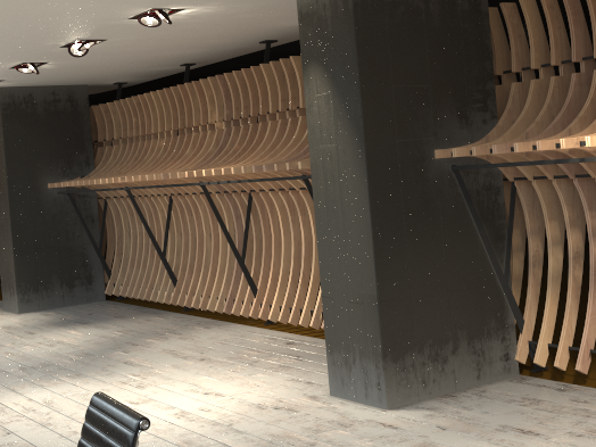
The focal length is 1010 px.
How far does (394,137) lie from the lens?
621cm

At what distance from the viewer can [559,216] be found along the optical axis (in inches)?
263

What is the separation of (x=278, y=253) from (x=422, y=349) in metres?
3.63

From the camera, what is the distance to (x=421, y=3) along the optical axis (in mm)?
6323

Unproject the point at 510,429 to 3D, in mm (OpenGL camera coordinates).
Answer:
(1157, -1119, -5512)

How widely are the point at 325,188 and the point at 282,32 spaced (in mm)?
3288

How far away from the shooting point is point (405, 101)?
6258mm

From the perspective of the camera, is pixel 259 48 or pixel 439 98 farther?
pixel 259 48

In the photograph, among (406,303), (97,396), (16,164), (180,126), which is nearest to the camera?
(97,396)

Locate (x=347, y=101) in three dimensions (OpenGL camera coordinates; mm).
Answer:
(306, 753, -6197)

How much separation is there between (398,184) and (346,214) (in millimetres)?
384

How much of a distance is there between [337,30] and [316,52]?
0.27m

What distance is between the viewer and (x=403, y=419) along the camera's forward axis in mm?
5946

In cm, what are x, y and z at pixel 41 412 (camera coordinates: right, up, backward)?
(-174, -128, -707)

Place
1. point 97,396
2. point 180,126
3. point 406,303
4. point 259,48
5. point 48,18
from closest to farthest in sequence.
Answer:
point 97,396 → point 406,303 → point 48,18 → point 259,48 → point 180,126

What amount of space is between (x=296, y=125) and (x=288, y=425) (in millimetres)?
3814

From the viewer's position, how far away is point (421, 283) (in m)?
6.33

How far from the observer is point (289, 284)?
9436 millimetres

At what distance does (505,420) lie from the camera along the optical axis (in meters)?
5.70

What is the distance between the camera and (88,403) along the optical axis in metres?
7.21

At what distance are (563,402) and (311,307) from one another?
11.5ft

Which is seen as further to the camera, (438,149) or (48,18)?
(48,18)

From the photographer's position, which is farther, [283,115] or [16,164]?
[16,164]
